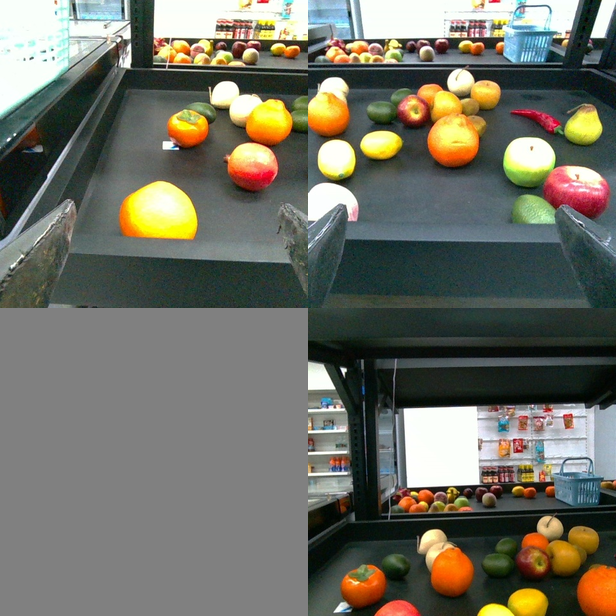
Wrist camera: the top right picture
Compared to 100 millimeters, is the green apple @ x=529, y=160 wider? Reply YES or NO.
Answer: NO
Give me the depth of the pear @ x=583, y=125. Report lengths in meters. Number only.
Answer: 0.550
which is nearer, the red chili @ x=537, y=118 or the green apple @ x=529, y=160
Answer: green apple
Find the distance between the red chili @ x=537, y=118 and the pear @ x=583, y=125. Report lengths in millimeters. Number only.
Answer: 129
